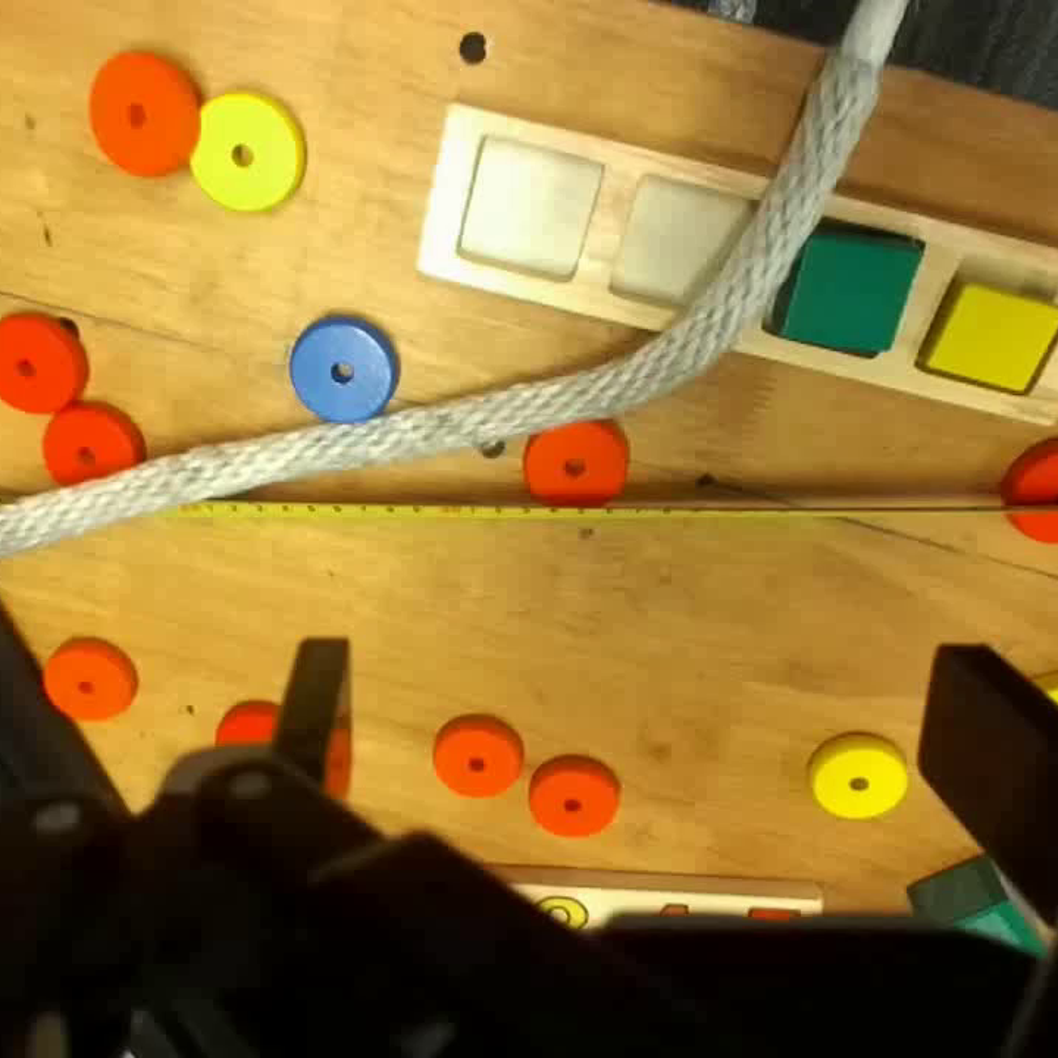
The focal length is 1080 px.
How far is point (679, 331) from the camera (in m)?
0.340
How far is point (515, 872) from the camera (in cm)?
47.5
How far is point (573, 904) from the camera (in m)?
0.475
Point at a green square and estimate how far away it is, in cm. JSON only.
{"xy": [848, 290], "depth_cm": 32.6}
